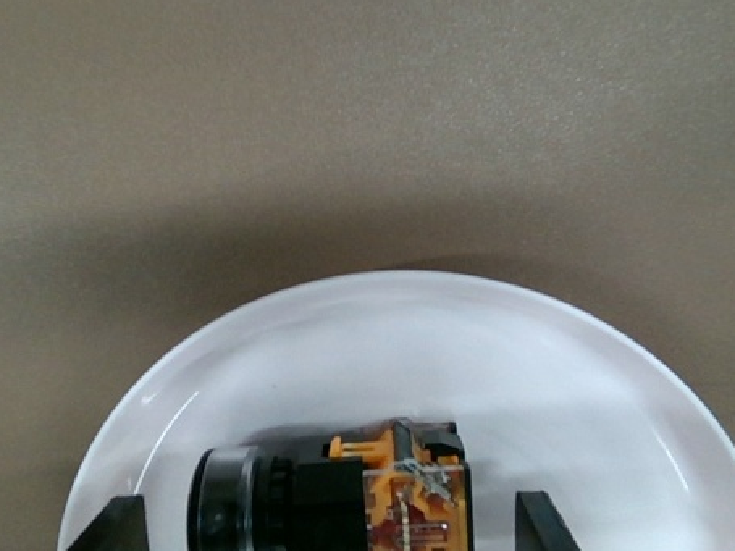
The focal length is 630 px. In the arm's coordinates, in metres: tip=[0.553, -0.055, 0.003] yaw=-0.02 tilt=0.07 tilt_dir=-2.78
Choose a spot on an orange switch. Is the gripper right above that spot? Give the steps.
Orange switch: at (336, 519)
Where the gripper would land: (330, 504)
Offset right in the image ≈ 0.004 m
Offset up in the image ≈ 0.006 m, ignoring height (the point only appears below the landing spot because of the viewpoint)
Image right, in the arm's axes = (cos(yaw), sin(yaw)) = (cos(-0.02), sin(-0.02)) = (1.000, -0.020)
Image up, in the arm's axes = (-sin(yaw), cos(yaw)) = (0.020, 1.000)
Move = offset right * image right + offset up * image up = 0.004 * (1.000, -0.020) + 0.006 * (0.020, 1.000) = (0.004, 0.006) m
Goal = tip + move = (0.553, -0.055) + (0.004, 0.006) = (0.557, -0.049) m
Length of the move = sqrt(0.004^2 + 0.006^2) = 0.007 m
Lined up (within 0.02 m)? 0.007 < 0.02, so yes
